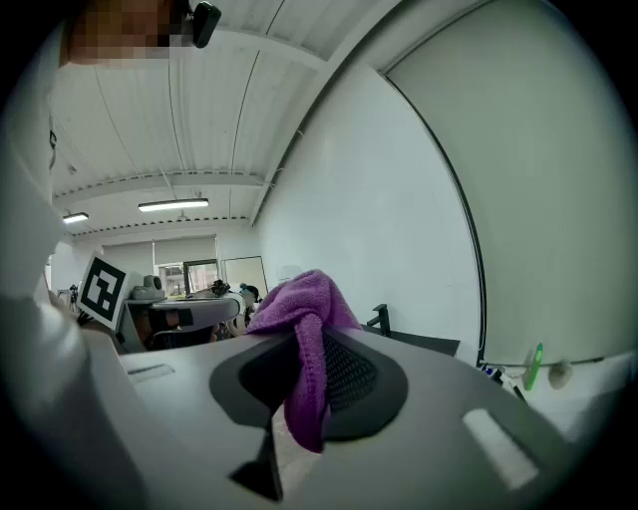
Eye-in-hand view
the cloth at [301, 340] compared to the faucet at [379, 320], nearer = cloth
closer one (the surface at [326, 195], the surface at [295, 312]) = surface at [295, 312]
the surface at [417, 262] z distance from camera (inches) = 27.5
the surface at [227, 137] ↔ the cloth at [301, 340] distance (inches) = 93.0
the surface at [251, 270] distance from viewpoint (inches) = 157.2
